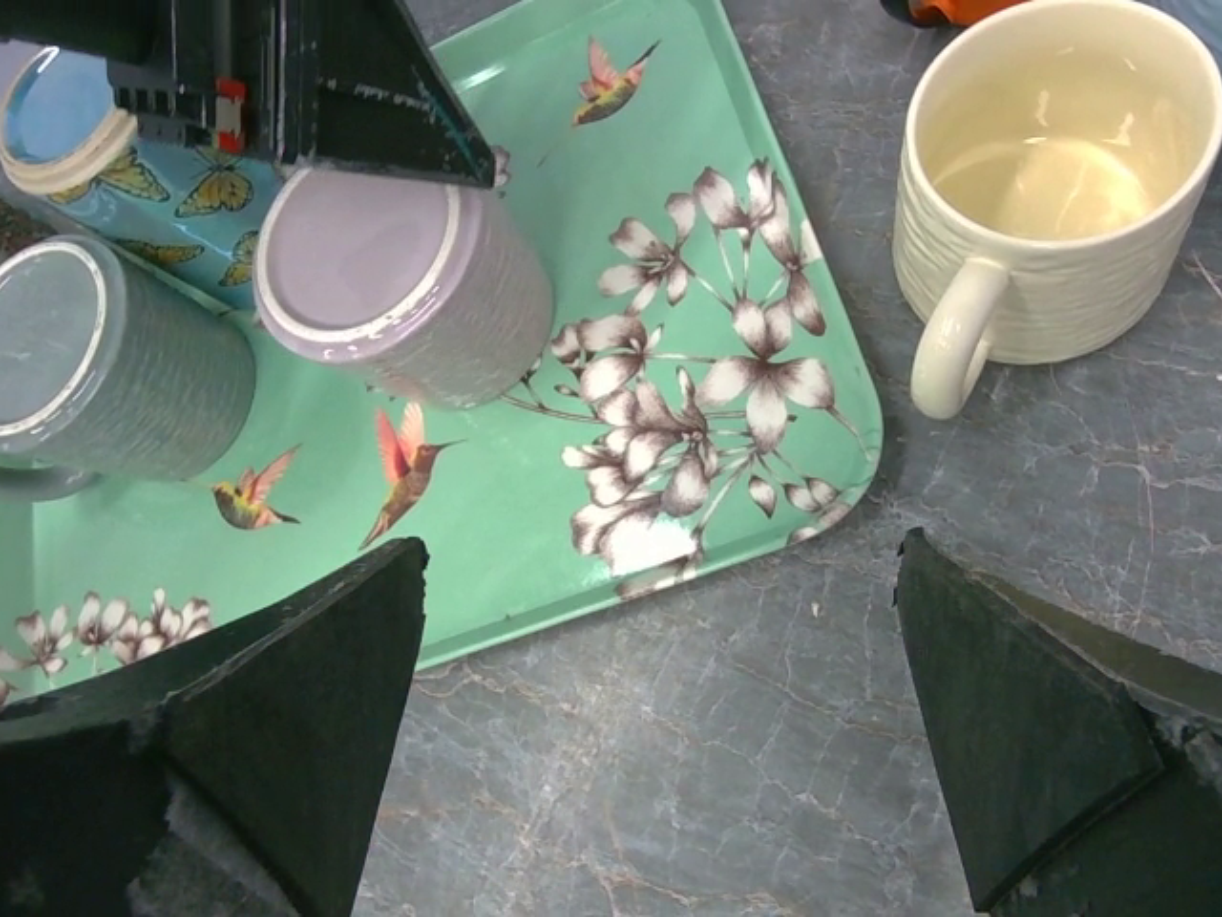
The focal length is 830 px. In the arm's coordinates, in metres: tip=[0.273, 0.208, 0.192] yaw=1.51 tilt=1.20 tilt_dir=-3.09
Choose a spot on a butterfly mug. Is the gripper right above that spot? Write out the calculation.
Butterfly mug: pixel (168, 199)
Spot straight below the gripper: (797, 637)
Gap right in the image: about -0.250 m
Gap up in the image: about 0.183 m
Image right, in the arm's axes = (cos(yaw), sin(yaw)) = (cos(1.51), sin(1.51)) = (0.061, 0.998)
Image up, in the arm's axes = (-sin(yaw), cos(yaw)) = (-0.998, 0.061)
Move = gap right * image right + gap up * image up = -0.250 * (0.061, 0.998) + 0.183 * (-0.998, 0.061) = (-0.198, -0.238) m
New position = tip + move = (0.273, 0.208) + (-0.198, -0.238) = (0.075, -0.030) m
Distance to move = sqrt((-0.198)^2 + (-0.238)^2) = 0.310 m
Lined up (within 0.02 m)? 0.310 >= 0.02, so no
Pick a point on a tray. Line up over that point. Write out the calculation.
Tray: pixel (608, 491)
Spot straight below the gripper: (797, 637)
Gap right in the image: about -0.076 m
Gap up in the image: about 0.063 m
Image right, in the arm's axes = (cos(yaw), sin(yaw)) = (cos(1.51), sin(1.51)) = (0.061, 0.998)
Image up, in the arm's axes = (-sin(yaw), cos(yaw)) = (-0.998, 0.061)
Move = gap right * image right + gap up * image up = -0.076 * (0.061, 0.998) + 0.063 * (-0.998, 0.061) = (-0.068, -0.072) m
New position = tip + move = (0.273, 0.208) + (-0.068, -0.072) = (0.205, 0.136) m
Distance to move = sqrt((-0.068)^2 + (-0.072)^2) = 0.099 m
Lined up to begin with (within 0.02 m)? 0.099 >= 0.02, so no
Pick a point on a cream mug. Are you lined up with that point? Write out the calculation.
Cream mug: pixel (1068, 109)
Spot straight below the gripper: (797, 637)
Gap right in the image: about 0.112 m
Gap up in the image: about 0.178 m
Image right, in the arm's axes = (cos(yaw), sin(yaw)) = (cos(1.51), sin(1.51)) = (0.061, 0.998)
Image up, in the arm's axes = (-sin(yaw), cos(yaw)) = (-0.998, 0.061)
Move = gap right * image right + gap up * image up = 0.112 * (0.061, 0.998) + 0.178 * (-0.998, 0.061) = (-0.171, 0.123) m
New position = tip + move = (0.273, 0.208) + (-0.171, 0.123) = (0.102, 0.331) m
Distance to move = sqrt((-0.171)^2 + 0.123^2) = 0.211 m
Lined up (within 0.02 m)? 0.211 >= 0.02, so no
